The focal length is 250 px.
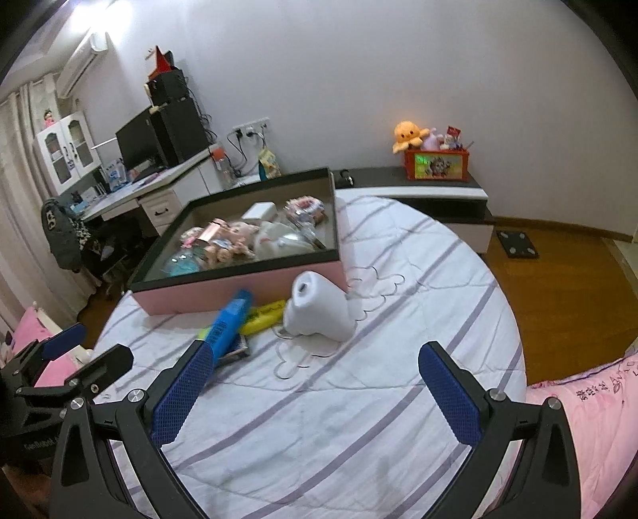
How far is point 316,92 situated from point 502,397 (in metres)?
1.424

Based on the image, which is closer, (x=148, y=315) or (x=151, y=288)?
(x=151, y=288)

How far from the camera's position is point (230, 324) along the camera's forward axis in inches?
8.70

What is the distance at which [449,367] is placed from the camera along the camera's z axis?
0.265ft

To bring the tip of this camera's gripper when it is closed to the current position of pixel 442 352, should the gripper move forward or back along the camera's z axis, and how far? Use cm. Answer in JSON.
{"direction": "back", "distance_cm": 3.8}

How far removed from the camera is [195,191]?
3.918 ft

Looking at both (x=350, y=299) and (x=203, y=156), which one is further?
(x=203, y=156)

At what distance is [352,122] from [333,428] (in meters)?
1.377

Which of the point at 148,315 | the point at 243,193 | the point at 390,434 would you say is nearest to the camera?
the point at 390,434

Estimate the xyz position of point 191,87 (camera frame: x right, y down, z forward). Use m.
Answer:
(-0.775, -1.178, 1.074)

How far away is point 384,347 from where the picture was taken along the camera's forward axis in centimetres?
19.8

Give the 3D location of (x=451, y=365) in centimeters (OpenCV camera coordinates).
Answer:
(5.4, 3.6, 8.1)

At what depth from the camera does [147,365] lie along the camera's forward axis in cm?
22.7

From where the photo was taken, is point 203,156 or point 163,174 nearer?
point 163,174

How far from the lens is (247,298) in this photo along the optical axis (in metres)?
0.240

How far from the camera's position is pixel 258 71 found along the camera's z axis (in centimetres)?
99.6

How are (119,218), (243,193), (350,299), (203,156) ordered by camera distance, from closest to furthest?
(350,299) → (243,193) → (203,156) → (119,218)

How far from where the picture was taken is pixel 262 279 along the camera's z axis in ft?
0.786

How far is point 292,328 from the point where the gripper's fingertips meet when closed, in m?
0.085

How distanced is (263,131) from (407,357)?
4.791ft

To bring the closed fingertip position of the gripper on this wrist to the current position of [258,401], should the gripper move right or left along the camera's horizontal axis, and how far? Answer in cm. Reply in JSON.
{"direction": "left", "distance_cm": 4.8}

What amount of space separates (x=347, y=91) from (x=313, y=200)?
109.0cm

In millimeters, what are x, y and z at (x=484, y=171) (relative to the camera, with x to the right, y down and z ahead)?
(1017, -612, 1120)

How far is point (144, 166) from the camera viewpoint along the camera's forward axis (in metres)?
1.463

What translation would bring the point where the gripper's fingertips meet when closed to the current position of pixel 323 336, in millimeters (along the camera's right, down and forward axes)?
(7, 21, 91)

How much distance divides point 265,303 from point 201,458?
6.87 inches

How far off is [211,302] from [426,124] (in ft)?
4.457
